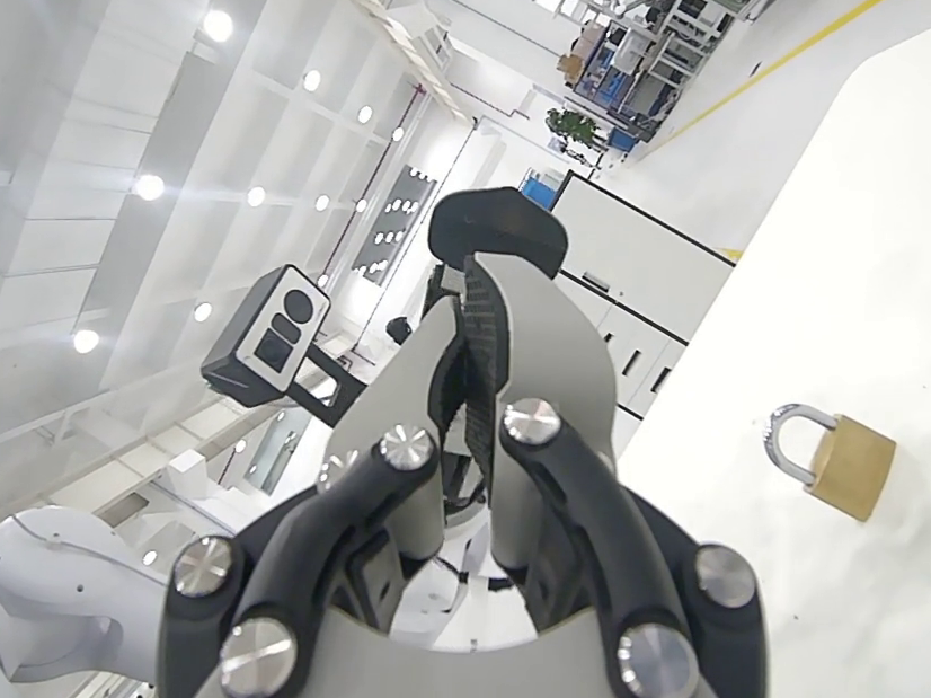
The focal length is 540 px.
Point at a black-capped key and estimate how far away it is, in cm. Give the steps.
Pixel: (501, 227)
Opposite edges: (430, 222), (567, 237)
Size in pixels = √((567 - 430)² + (237 - 222)²) = 138 px
True size ≈ 6.1 cm
Depth = focal length · true size / size in pixels = 540 · 6.1 / 138 = 23.9 cm
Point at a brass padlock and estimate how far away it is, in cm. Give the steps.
Pixel: (848, 468)
Opposite edges: (807, 491), (847, 416)
Size in pixels = √((847 - 807)² + (491 - 416)²) = 85 px
True size ≈ 4.4 cm
Depth = focal length · true size / size in pixels = 540 · 4.4 / 85 = 28.0 cm
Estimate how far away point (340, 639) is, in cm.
6.3
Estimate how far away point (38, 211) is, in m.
3.383
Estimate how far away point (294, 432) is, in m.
6.384
